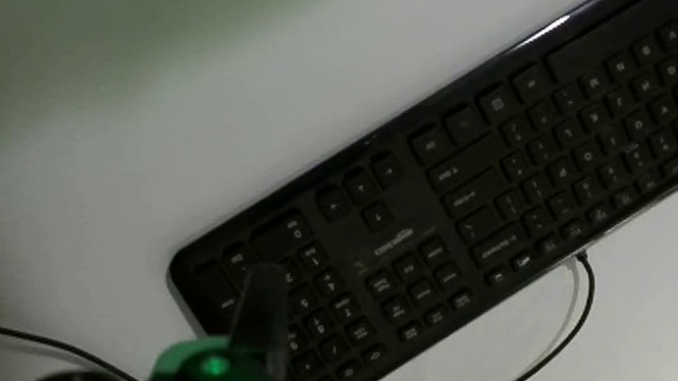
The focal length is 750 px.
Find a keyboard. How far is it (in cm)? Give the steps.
Position in the image: (465, 199)
Endpoints: (471, 71), (581, 249)
Apparent span = √((581 − 471)² + (249 − 71)²) = 209 px
True span ≈ 13.5 cm
Distance from the camera = focal length × true span ÷ apparent span = 750 × 13.5 ÷ 209 = 48.4 cm
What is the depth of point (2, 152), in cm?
40.8
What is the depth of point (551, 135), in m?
0.458
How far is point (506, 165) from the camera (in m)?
0.455
